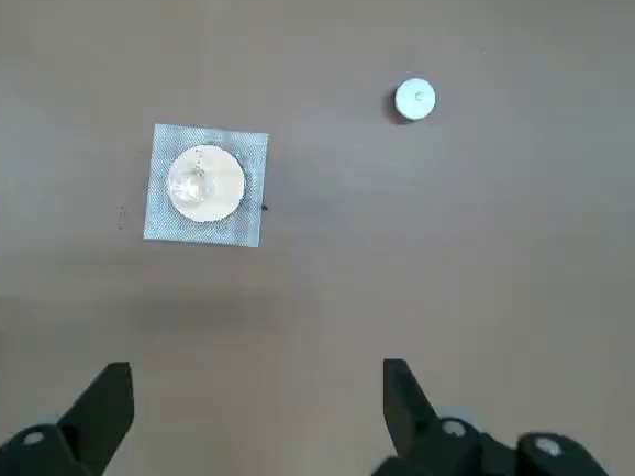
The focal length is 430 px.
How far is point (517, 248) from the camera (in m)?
0.598
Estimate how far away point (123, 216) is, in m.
0.596
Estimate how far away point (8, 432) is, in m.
0.608
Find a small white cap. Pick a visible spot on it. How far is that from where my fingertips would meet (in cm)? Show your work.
Where the fingertips would meet: at (261, 363), depth ≈ 15.6 cm
Small white cap: at (413, 93), depth ≈ 55.7 cm
Ahead = object depth − fingertip depth = 55.7 − 15.6 = 40.1 cm
Right of the fingertips ≈ 17.8 cm
Down from the fingertips ≈ -21.2 cm
Straight-line distance = √(ahead² + right² + down²) = √(40.1² + 17.8² + (-21.2)²) = 48.7 cm
